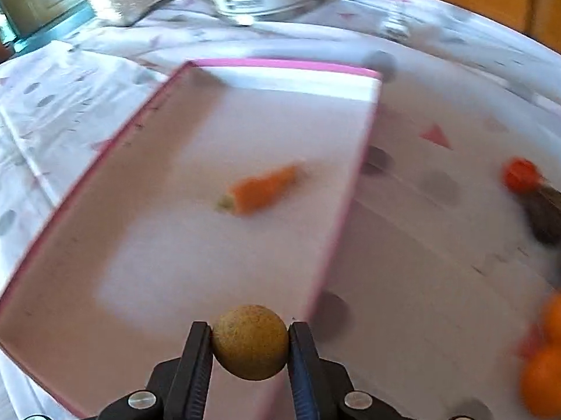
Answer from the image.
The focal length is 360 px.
Input: From the camera's view, which side of the small yellow-brown ball fruit located at <250, 342> should you push, right or left, to slide it toward the small red fruit located at <521, 173>?
Output: Left.
Input: Slicing the image top to bottom at a point between the small yellow-brown ball fruit located at <250, 342> and the small red fruit located at <521, 173>, would the small red fruit located at <521, 173> be in the right or left half?
Output: Right.
Input: Moving straight at a fixed speed, which of the small yellow-brown ball fruit located at <250, 342> or the small red fruit located at <521, 173> would take the camera fewer seconds to touch?
Output: The small yellow-brown ball fruit.
Input: If the photo were rotated 90 degrees clockwise, which would be further left: the small red fruit located at <521, 173> or the small yellow-brown ball fruit located at <250, 342>?
Output: The small yellow-brown ball fruit.
Input: If you swept your eyes down from the top edge of the picture, which of the small red fruit located at <521, 173> or the small yellow-brown ball fruit located at <250, 342> would you come to first?
Output: The small red fruit.
